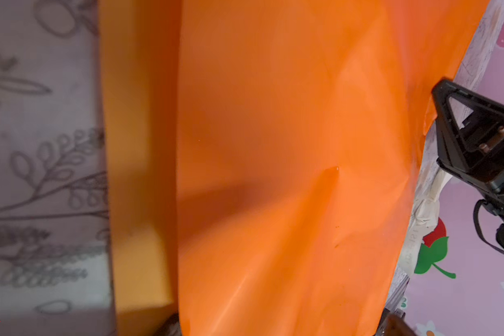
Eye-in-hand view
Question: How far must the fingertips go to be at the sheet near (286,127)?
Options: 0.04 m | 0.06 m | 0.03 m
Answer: 0.06 m

